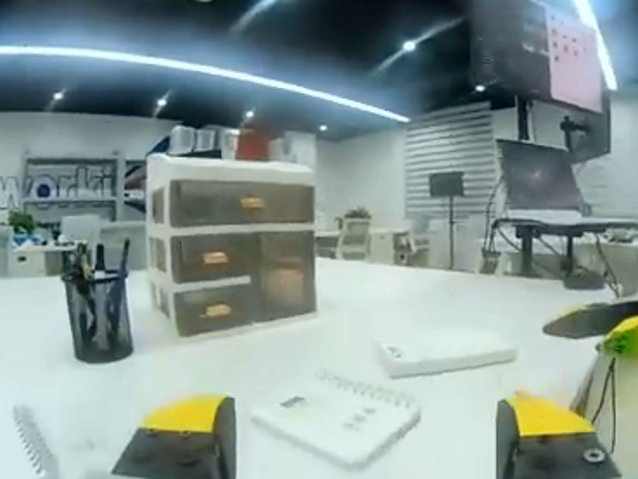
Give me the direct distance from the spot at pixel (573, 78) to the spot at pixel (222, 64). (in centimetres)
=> I get 373.6cm.
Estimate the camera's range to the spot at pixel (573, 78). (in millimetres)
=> I'd estimate 868mm.
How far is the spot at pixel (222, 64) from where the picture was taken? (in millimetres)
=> 3718mm or so.
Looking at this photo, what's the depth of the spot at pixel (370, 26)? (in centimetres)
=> Somewhere near 305.1cm.
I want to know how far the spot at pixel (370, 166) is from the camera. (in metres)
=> Looks like 5.972m.
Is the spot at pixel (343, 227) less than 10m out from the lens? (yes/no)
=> Yes
